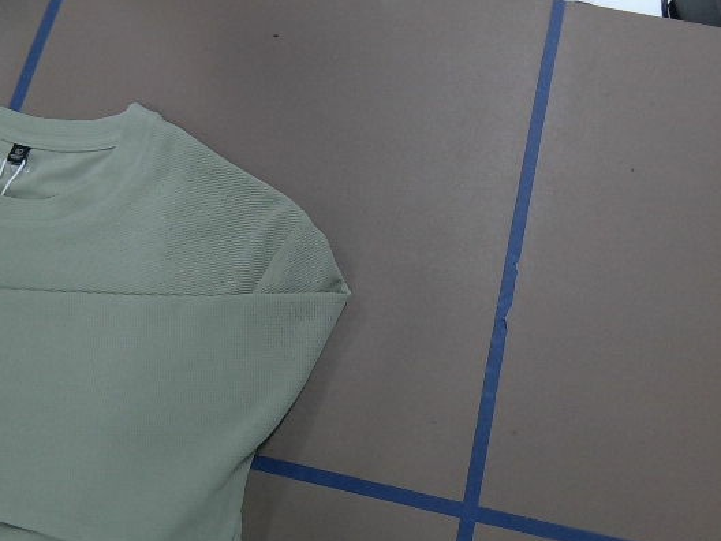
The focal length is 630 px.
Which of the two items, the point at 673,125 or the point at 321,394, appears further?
the point at 673,125

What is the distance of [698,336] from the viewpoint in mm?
448

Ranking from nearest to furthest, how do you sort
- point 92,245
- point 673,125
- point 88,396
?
1. point 88,396
2. point 92,245
3. point 673,125

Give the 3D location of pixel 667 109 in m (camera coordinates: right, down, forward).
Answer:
(0.235, -0.123, 0.494)

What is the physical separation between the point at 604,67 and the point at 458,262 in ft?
0.653

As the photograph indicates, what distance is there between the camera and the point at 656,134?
19.23 inches

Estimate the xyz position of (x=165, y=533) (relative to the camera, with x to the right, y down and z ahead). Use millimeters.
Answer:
(-125, 169, 399)

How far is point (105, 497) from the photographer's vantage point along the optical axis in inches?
16.19

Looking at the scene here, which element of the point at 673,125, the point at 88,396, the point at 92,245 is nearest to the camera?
the point at 88,396

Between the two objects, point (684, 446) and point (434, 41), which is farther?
point (434, 41)

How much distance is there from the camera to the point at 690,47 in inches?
20.01

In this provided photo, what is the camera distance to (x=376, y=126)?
48.9 centimetres

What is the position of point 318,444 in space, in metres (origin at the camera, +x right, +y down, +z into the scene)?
(-0.028, 0.118, 0.426)

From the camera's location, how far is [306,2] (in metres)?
0.516

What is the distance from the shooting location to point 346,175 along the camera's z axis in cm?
47.8

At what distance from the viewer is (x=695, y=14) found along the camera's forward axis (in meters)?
0.592

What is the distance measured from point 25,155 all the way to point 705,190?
1.682 feet

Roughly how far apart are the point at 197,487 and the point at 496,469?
0.200m

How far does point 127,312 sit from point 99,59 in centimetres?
21.0

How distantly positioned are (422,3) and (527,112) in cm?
12.5

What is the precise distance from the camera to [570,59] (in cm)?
50.5

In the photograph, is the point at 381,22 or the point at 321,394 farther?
the point at 381,22

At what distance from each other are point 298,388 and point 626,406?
0.224 meters
